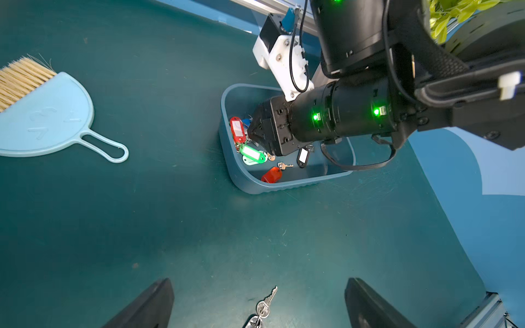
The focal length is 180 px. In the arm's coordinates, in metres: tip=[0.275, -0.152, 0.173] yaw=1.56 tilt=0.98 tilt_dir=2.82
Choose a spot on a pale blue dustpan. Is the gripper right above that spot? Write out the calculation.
Pale blue dustpan: at (46, 122)
Going straight down, the gripper lands at: (205, 272)
Offset right in the image ≈ -0.199 m
Offset up in the image ≈ 0.148 m
Image right, in the arm's axes = (cos(yaw), sin(yaw)) = (cos(1.56), sin(1.56)) = (0.011, 1.000)
Image up, in the arm's axes = (-sin(yaw), cos(yaw)) = (-1.000, 0.011)
Move = offset right × image right + offset up × image up = -0.199 × (0.011, 1.000) + 0.148 × (-1.000, 0.011) = (-0.150, -0.197) m
Target = tip + move = (0.275, -0.152) + (-0.150, -0.197) = (0.125, -0.349) m
Distance to move = √((-0.150)² + (-0.197)²) = 0.248 m
Lined up (within 0.02 m)? 0.248 ≥ 0.02, so no
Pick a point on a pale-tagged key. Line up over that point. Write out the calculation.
Pale-tagged key: at (263, 305)
Going straight down, the gripper lands at: (205, 272)
Offset right in the image ≈ 0.079 m
Offset up in the image ≈ -0.038 m
Image right, in the arm's axes = (cos(yaw), sin(yaw)) = (cos(1.56), sin(1.56)) = (0.011, 1.000)
Image up, in the arm's axes = (-sin(yaw), cos(yaw)) = (-1.000, 0.011)
Move = offset right × image right + offset up × image up = 0.079 × (0.011, 1.000) + (-0.038) × (-1.000, 0.011) = (0.039, 0.079) m
Target = tip + move = (0.275, -0.152) + (0.039, 0.079) = (0.314, -0.073) m
Distance to move = √(0.039² + 0.079²) = 0.088 m
Lined up to begin with (within 0.02 m)? 0.088 ≥ 0.02, so no
